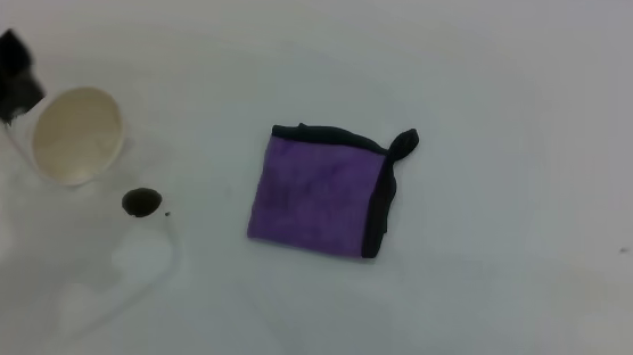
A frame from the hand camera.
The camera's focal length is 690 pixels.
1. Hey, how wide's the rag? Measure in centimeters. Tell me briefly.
Looks like 11.7 cm.
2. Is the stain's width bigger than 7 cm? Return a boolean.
False
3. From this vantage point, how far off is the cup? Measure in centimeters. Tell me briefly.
61.2 cm from the camera.
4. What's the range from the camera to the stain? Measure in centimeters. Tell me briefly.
Around 59.8 cm.
